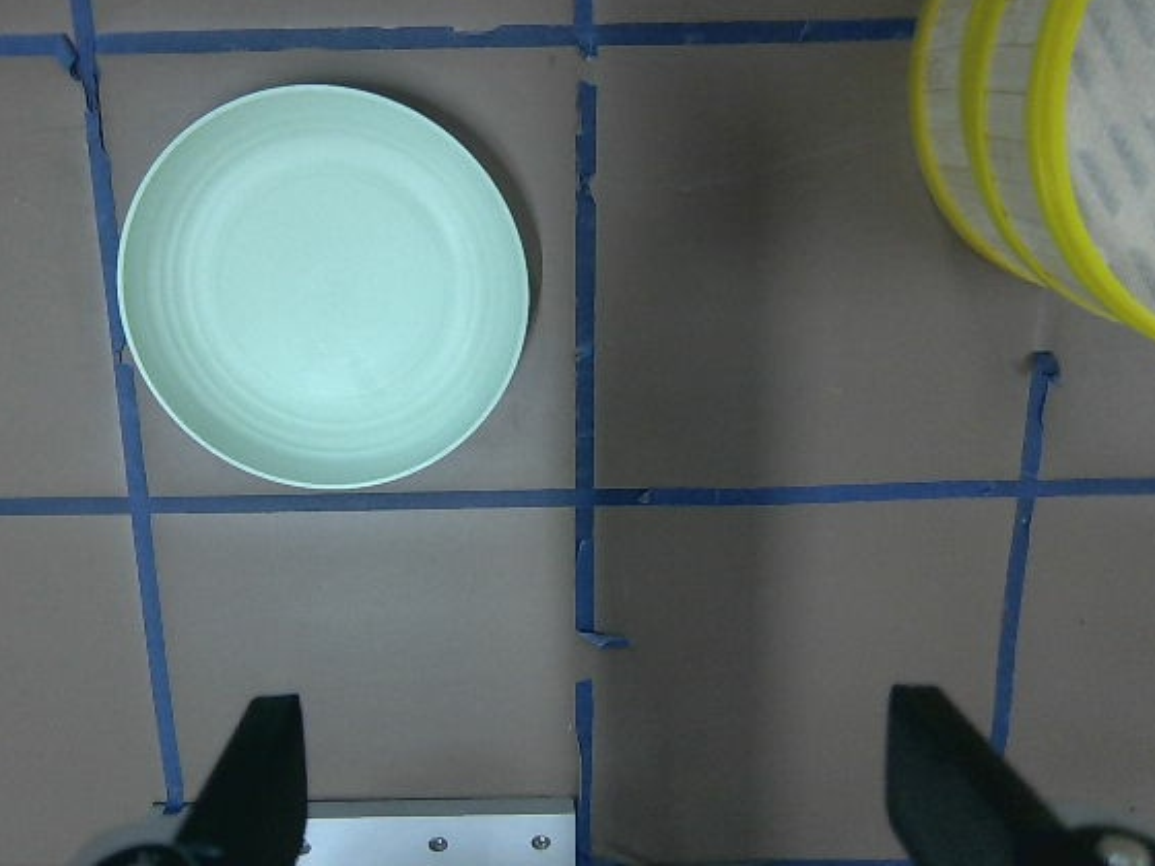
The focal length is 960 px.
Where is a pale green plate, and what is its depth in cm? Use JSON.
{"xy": [326, 287], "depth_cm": 48.8}
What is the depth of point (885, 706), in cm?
55.7
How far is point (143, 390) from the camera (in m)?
0.51
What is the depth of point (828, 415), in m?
0.51
